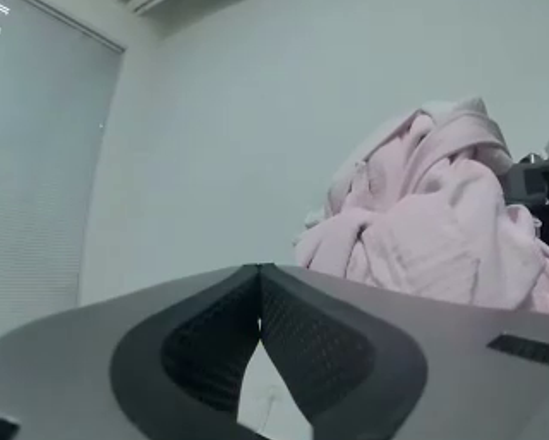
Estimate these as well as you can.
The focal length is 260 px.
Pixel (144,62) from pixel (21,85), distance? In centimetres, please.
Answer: about 98.8 centimetres
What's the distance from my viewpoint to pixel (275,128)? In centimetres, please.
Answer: about 122.7 centimetres
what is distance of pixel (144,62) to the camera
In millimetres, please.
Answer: about 1685 millimetres
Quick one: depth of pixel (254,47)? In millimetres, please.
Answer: about 1283 millimetres
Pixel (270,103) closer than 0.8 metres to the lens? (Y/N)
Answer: N
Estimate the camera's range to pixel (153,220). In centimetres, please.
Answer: about 166.4 centimetres
